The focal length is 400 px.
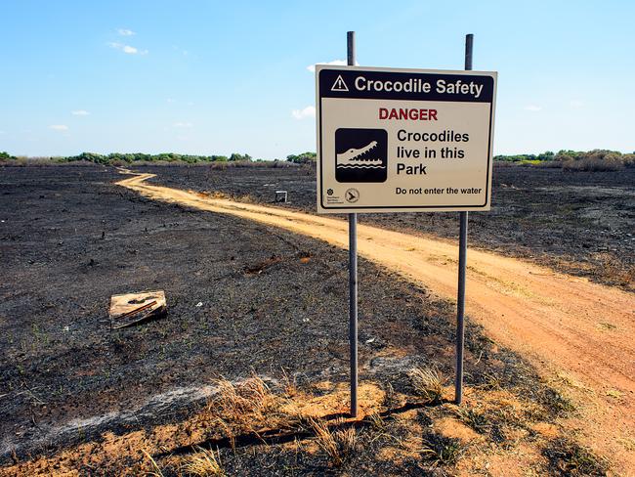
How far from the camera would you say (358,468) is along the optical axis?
10.3 feet

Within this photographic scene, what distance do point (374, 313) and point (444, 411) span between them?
300cm

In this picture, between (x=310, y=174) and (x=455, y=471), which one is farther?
(x=310, y=174)

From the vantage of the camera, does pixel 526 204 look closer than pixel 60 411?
No

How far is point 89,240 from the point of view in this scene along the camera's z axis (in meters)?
13.9

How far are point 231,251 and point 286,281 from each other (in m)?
3.76

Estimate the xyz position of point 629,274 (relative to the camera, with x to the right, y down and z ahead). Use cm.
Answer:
(659, 75, 837)

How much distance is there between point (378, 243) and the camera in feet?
40.7

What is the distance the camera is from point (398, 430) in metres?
3.58

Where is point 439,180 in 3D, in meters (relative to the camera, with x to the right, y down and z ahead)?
(1.07, -0.51, 3.48)

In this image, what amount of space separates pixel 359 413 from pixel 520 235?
1168 cm

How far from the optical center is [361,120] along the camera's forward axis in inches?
127

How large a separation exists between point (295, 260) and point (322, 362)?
5.67 m

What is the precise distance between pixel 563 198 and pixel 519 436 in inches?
937

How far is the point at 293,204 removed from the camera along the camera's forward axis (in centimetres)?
2306

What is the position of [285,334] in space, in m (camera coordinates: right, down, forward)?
(-0.48, 1.47, 6.04)

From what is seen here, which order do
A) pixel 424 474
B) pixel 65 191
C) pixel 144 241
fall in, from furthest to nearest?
pixel 65 191, pixel 144 241, pixel 424 474

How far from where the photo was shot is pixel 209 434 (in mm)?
3648

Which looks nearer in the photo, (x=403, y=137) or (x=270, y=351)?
(x=403, y=137)

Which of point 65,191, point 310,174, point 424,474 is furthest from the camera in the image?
point 310,174

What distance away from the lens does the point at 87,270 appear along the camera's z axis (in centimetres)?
1034

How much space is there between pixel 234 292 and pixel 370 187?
222 inches

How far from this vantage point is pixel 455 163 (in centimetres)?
350
